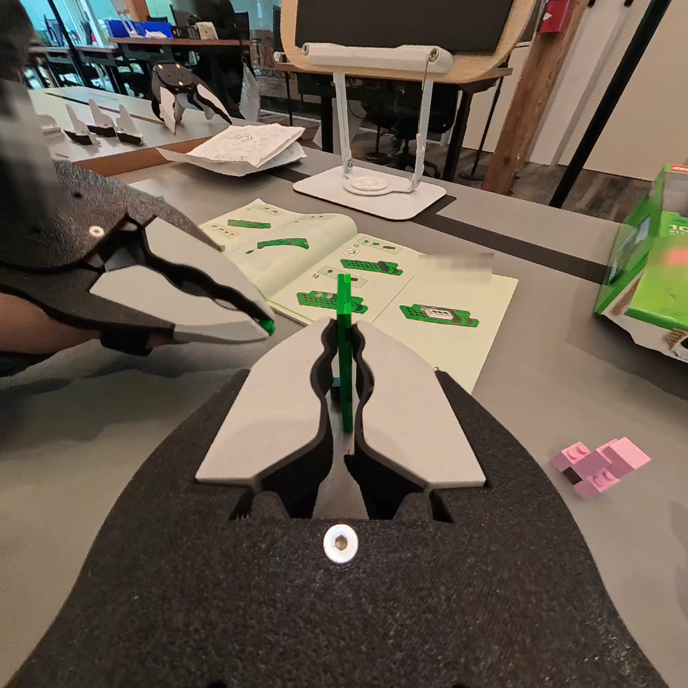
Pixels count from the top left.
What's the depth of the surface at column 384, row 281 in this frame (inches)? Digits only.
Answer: 11.9
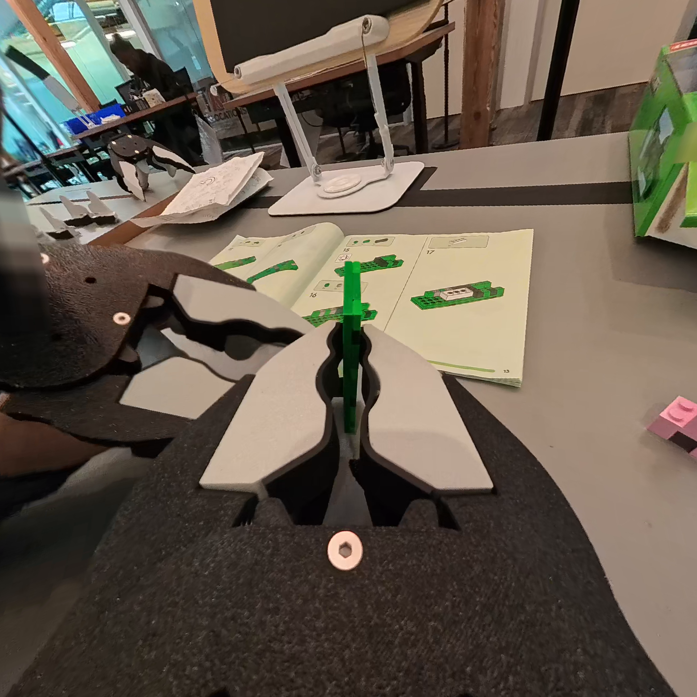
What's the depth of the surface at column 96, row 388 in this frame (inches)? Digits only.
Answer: 4.5
